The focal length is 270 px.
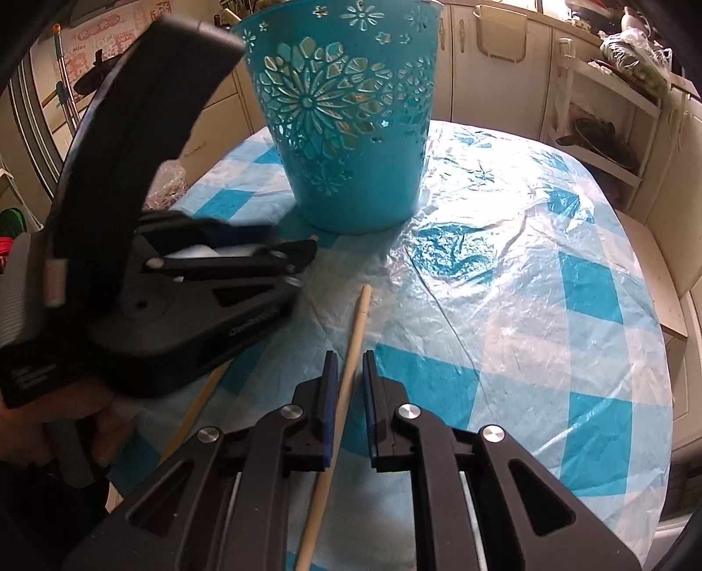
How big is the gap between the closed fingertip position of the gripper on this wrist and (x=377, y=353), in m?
0.01

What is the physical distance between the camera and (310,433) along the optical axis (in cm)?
7.2

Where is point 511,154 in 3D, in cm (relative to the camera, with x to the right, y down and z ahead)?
(19.6, -17.2, 25.6)

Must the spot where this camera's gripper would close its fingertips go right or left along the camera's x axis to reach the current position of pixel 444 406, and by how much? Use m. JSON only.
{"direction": "right", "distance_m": 0.042}

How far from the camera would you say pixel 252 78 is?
0.369 ft

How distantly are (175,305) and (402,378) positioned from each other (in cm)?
10.2

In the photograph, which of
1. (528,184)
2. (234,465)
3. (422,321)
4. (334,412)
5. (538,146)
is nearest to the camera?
(234,465)

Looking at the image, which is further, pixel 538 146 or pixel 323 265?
pixel 538 146

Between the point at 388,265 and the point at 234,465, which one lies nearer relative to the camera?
the point at 234,465

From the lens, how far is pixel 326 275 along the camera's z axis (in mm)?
168

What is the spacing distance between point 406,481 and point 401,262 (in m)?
0.12

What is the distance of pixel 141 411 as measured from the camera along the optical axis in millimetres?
118

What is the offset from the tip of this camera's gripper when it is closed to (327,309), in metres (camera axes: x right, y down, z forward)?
(-0.015, -0.028, 0.023)

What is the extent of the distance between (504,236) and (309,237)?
0.14 m

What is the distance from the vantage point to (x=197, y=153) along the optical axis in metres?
1.05

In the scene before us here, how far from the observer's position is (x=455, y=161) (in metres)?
0.24

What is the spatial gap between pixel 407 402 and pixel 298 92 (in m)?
0.15

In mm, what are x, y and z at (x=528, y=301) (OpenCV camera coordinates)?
(108, 4, 139)

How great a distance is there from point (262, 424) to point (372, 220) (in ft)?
0.48

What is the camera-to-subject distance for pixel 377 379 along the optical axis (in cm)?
9.6

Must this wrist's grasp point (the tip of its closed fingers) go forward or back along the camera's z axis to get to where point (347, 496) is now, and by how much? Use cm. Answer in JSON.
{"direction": "back", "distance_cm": 3.8}

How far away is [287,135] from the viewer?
0.442 feet

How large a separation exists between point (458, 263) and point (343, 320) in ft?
0.27

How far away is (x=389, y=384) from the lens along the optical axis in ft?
0.31

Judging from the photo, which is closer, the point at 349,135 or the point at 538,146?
the point at 349,135

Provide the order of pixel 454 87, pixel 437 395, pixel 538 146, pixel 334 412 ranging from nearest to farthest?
pixel 334 412 < pixel 437 395 < pixel 538 146 < pixel 454 87

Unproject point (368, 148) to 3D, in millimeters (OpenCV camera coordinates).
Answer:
(9, -81, 134)
